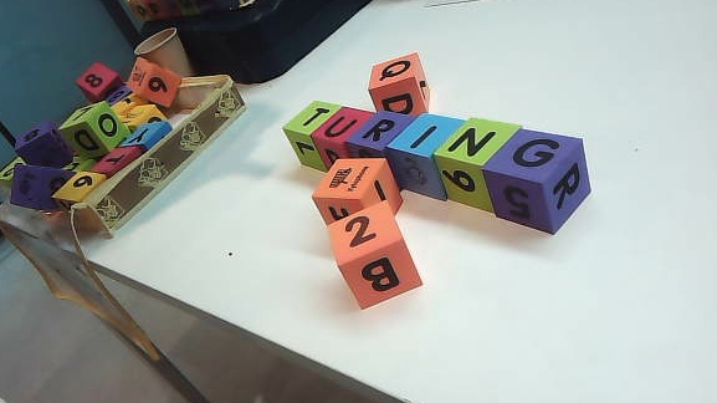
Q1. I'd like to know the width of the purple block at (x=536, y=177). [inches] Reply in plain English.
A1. Around 3.1 inches across.

